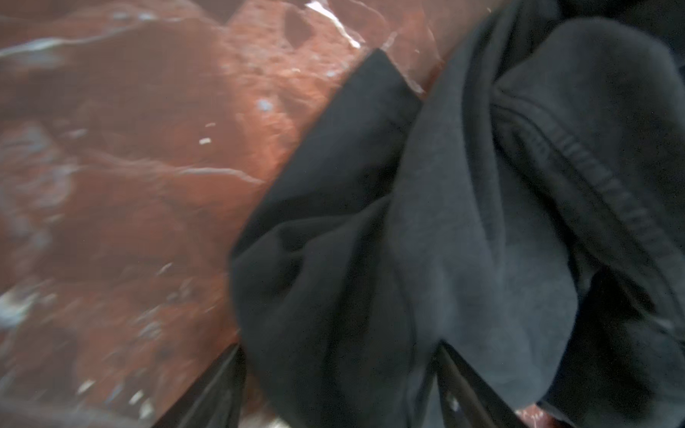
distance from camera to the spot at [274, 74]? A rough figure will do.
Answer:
4 inches
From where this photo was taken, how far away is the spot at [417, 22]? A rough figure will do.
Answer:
5 inches
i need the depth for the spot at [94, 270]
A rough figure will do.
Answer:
3 inches
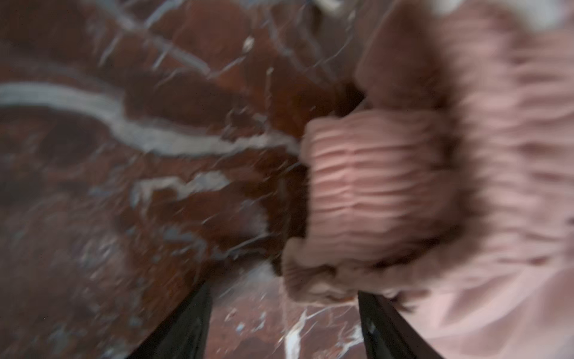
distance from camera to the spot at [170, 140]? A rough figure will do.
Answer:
3 inches
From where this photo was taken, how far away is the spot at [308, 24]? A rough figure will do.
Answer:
4 inches
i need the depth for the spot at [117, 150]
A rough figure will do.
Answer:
3 inches
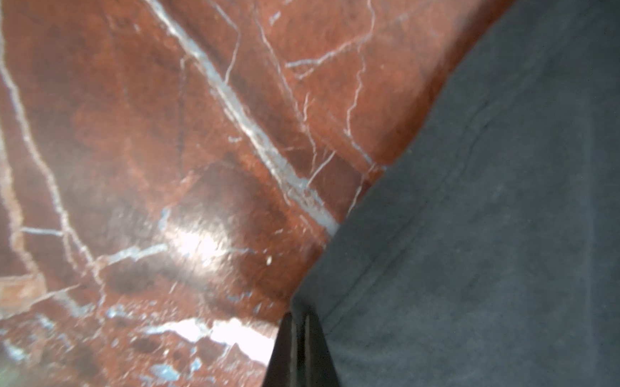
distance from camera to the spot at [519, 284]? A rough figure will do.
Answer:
4 inches
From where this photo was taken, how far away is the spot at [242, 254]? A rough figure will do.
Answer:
4 inches
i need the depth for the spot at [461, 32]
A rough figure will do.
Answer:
3 inches
